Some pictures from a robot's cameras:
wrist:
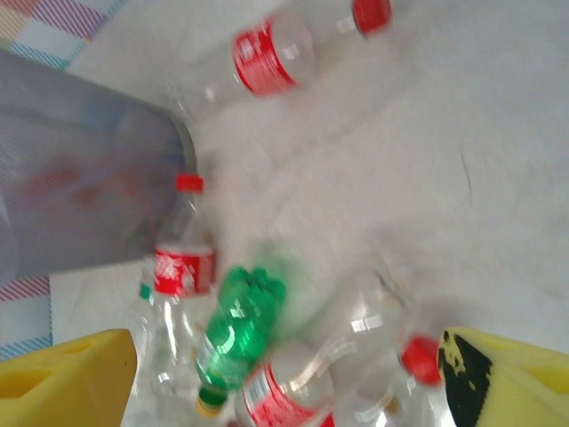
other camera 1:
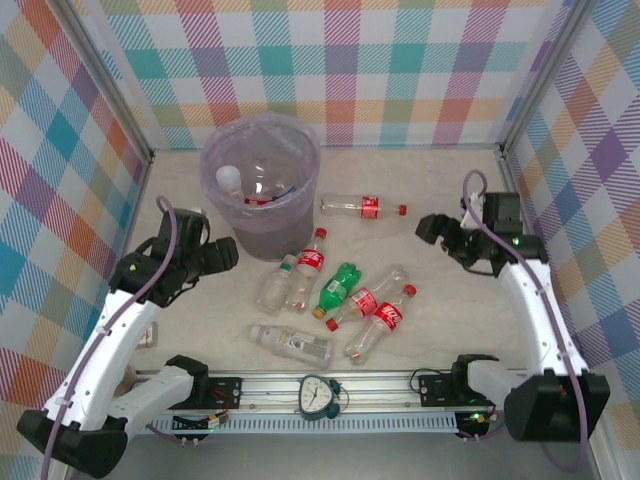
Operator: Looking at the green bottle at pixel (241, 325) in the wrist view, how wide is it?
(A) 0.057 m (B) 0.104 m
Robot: A
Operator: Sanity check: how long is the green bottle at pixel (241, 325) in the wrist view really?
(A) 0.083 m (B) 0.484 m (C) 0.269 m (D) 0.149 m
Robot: D
